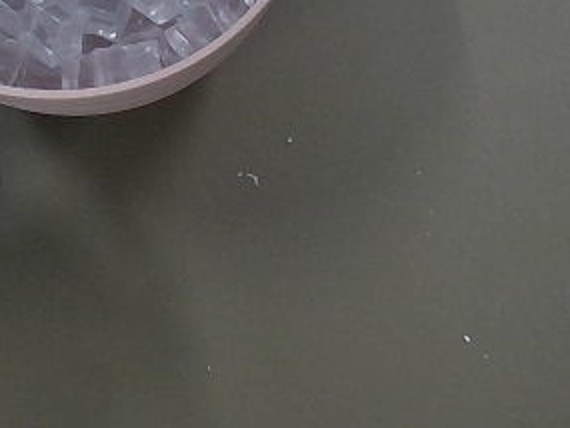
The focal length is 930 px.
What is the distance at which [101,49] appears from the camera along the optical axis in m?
0.390

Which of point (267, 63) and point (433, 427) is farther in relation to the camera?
point (267, 63)

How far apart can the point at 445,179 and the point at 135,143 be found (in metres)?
0.149

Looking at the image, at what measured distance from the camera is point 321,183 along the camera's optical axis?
1.455 feet

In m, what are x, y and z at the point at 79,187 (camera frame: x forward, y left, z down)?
(0.436, 0.097, -0.013)

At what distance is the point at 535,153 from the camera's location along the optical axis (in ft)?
1.488

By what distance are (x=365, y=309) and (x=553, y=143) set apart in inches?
4.90

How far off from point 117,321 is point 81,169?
0.075 meters

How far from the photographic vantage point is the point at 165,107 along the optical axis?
0.448m

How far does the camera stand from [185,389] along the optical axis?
16.34 inches

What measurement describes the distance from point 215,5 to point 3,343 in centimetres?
17.8

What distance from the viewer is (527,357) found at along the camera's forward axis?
42.8 cm

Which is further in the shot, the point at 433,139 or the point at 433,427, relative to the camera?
the point at 433,139

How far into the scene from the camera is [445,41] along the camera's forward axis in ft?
1.527

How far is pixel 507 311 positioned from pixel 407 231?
59 mm

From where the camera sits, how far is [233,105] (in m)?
0.451

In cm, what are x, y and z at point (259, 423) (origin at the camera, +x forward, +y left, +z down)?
(41.3, 1.2, 9.3)

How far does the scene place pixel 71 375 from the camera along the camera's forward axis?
414 mm

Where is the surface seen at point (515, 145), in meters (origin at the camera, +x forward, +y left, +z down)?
(0.454, -0.111, -0.033)

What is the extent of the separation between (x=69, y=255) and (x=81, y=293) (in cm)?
1.9

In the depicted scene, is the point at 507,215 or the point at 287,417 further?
the point at 507,215
